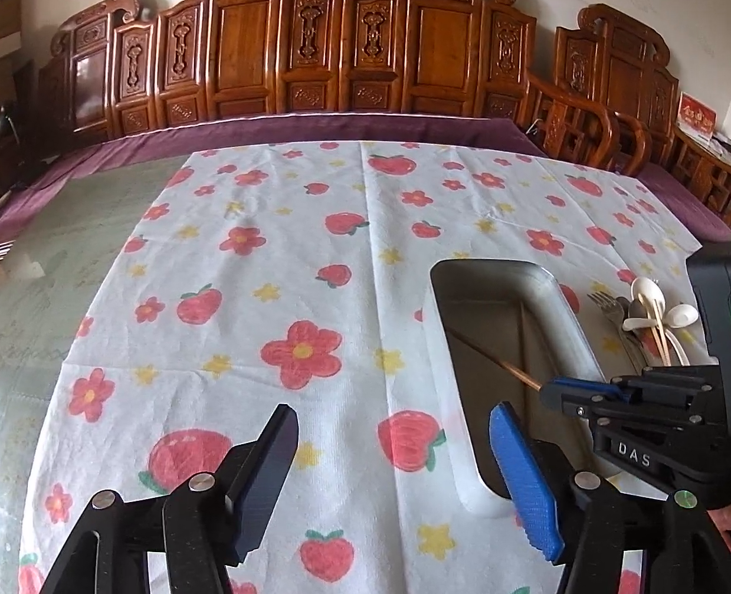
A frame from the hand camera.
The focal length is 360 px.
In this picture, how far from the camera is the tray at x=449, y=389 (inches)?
Maybe 9.3 inches.
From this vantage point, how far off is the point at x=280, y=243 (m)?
0.411 metres or so.
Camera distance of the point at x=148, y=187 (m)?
I'd estimate 0.532 metres.
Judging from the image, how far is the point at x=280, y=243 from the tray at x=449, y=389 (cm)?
They're about 26.6 centimetres apart.
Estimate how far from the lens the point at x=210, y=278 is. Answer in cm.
About 36.8 centimetres from the camera.
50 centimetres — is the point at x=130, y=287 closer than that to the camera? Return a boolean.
true
